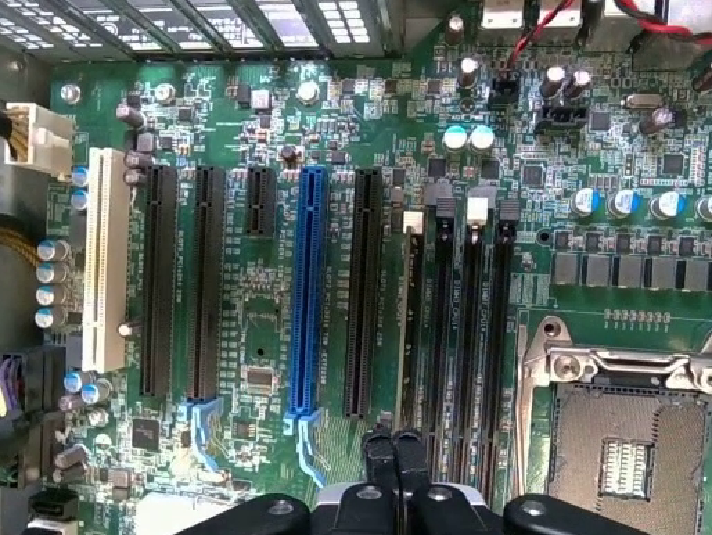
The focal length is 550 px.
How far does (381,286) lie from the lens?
0.667 feet

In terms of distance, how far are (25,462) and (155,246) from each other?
0.097m

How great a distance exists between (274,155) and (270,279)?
4.7cm

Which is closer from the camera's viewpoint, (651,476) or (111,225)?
(651,476)

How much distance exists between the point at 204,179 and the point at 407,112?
80 millimetres

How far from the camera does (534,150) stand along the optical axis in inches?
7.71

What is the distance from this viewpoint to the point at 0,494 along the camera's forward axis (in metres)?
0.218

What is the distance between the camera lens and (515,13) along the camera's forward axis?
182mm

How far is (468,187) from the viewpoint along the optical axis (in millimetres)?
199

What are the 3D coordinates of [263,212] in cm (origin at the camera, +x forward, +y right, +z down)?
(20.1, -3.4, -2.0)

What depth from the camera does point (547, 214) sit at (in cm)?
19.5

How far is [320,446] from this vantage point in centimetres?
20.7

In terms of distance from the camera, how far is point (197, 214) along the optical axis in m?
0.205

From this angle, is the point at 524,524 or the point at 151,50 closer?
the point at 524,524

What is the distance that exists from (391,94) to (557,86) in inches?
2.28

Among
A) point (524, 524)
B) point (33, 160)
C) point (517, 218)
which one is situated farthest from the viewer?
point (33, 160)

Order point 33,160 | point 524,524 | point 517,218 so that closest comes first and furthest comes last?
point 524,524 < point 517,218 < point 33,160

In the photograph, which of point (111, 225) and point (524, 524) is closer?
point (524, 524)

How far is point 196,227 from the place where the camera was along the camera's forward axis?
20.5 centimetres

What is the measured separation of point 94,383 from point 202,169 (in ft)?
0.321

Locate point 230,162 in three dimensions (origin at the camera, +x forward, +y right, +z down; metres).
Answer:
(0.214, -0.049, -0.041)

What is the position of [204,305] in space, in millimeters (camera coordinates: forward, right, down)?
(205, -57, 15)

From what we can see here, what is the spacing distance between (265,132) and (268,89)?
0.017m
